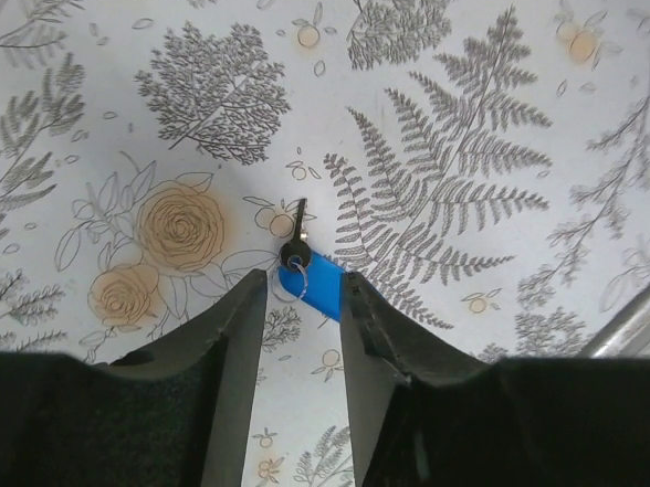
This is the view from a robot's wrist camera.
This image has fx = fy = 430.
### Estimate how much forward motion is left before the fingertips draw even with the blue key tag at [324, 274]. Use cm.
about 2.6 centimeters

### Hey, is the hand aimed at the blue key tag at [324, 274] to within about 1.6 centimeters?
no

